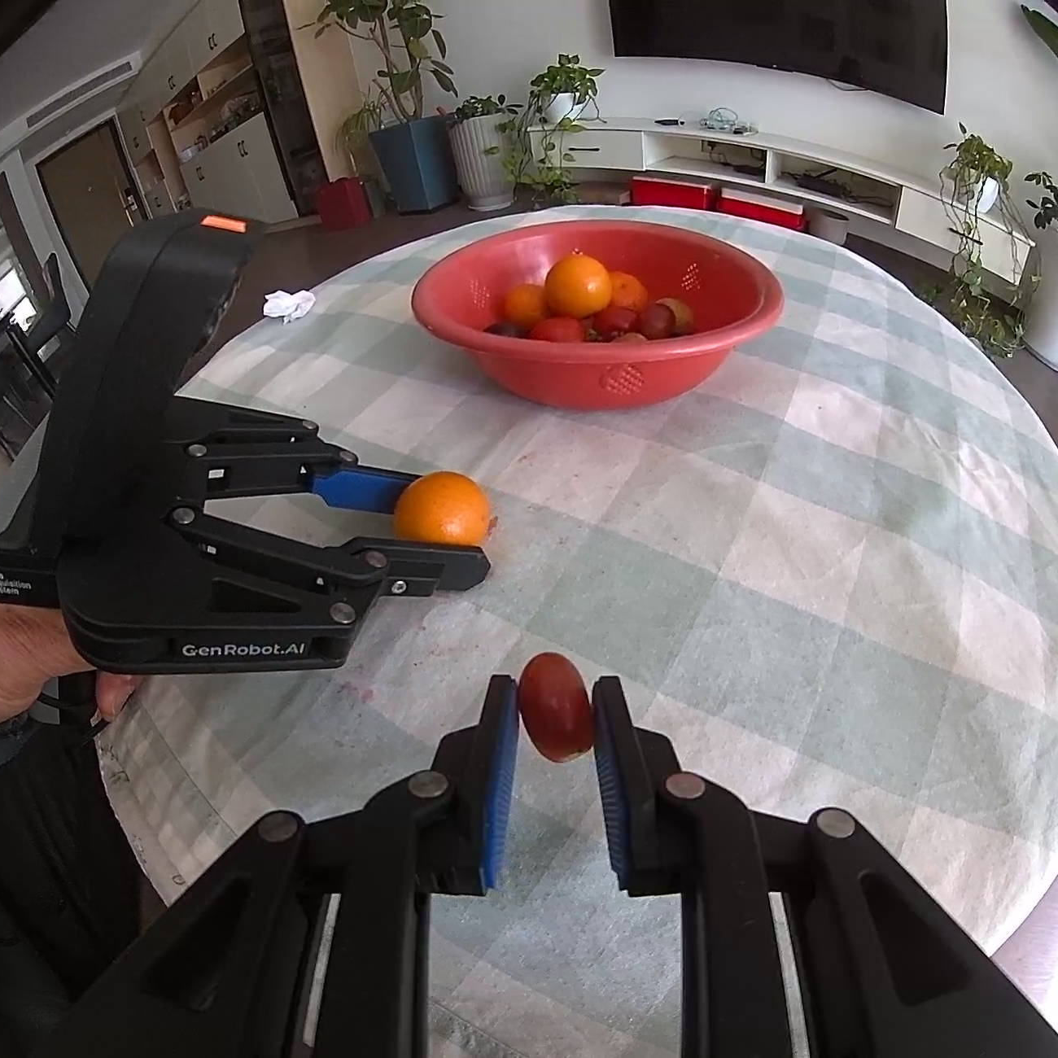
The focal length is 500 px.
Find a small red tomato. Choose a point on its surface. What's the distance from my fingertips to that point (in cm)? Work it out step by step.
Where the fingertips would meet: at (556, 703), depth: about 12.9 cm
Small red tomato: at (552, 692), depth: about 11.7 cm
Ahead = object depth - fingertip depth = 11.7 - 12.9 = -1.2 cm
Right of the fingertips: about -0.1 cm
Down from the fingertips: about -0.6 cm
Total distance = sqrt(ahead^2 + right^2 + down^2) = sqrt((-1.2)^2 + (-0.1)^2 + (-0.6)^2) = 1.3 cm
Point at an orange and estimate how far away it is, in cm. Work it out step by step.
Pixel: (439, 509)
Edges: (396, 503), (489, 511)
Size in the image = sqrt((489 - 396)^2 + (511 - 503)^2) = 93 px
Actual size: about 3.5 cm
Depth = focal length * actual size / size in the image = 500 * 3.5 / 93 = 18.8 cm
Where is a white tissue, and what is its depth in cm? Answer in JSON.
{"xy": [286, 306], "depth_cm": 35.3}
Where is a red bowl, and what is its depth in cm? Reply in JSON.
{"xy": [733, 295], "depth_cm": 24.3}
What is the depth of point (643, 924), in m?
0.118
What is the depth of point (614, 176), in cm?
175.6
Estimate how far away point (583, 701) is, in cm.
11.8
